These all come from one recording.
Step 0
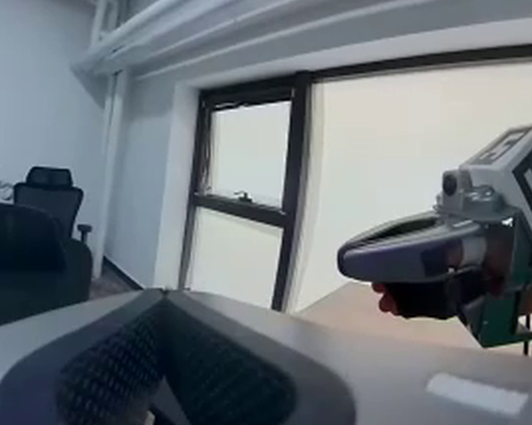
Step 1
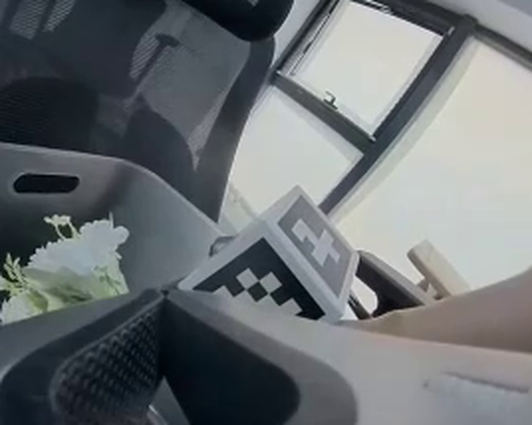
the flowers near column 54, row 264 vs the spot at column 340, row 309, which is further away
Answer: I'd go with the flowers near column 54, row 264.
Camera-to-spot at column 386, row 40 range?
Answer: 1.67 m or so.
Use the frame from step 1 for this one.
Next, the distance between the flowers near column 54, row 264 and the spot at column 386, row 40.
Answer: I get 2.02 m.
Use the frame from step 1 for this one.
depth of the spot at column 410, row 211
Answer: The depth is 1.62 m.
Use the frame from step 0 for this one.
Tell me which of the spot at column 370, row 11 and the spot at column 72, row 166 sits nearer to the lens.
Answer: The spot at column 370, row 11, it seems.
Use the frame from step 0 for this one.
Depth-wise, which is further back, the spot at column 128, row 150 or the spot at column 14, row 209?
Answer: My answer is the spot at column 128, row 150.
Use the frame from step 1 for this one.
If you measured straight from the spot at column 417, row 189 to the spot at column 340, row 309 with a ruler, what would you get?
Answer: 1.63 m or so.
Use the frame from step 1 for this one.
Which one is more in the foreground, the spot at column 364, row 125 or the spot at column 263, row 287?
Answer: The spot at column 263, row 287 is nearer the lens.
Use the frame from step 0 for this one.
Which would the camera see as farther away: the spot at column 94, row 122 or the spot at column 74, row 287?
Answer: The spot at column 94, row 122, by depth.
